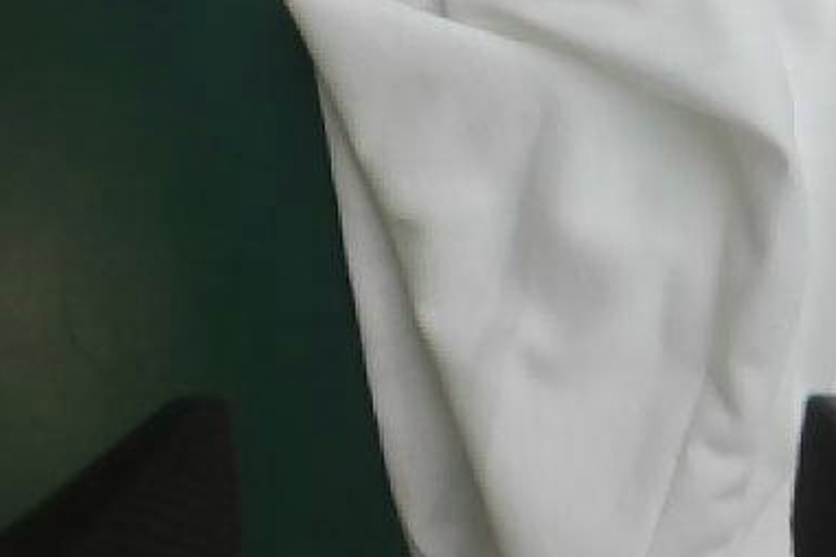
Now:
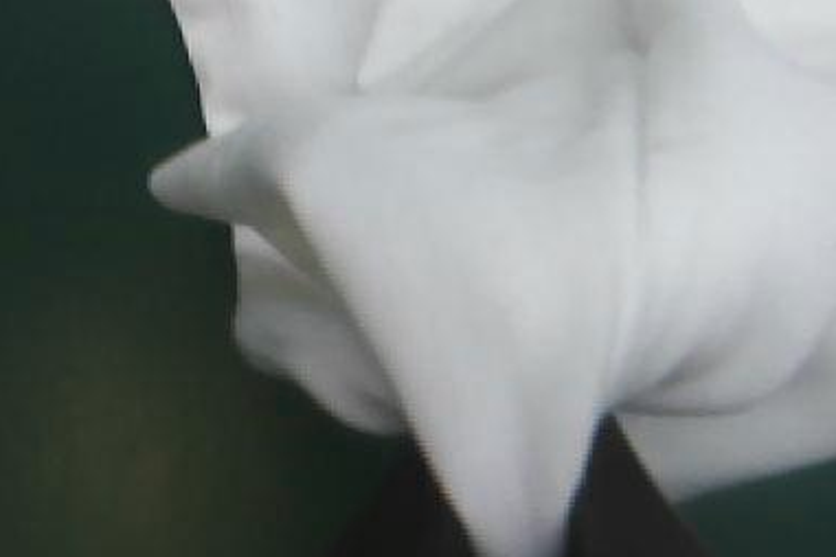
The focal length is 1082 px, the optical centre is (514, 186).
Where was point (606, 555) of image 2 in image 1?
on the gripper
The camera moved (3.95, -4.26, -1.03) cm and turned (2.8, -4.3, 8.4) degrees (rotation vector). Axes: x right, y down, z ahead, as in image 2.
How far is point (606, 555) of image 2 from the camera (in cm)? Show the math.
Match in image 1: it moves with the camera, so can't triangulate
Depth by eye ≈ 8.3 cm
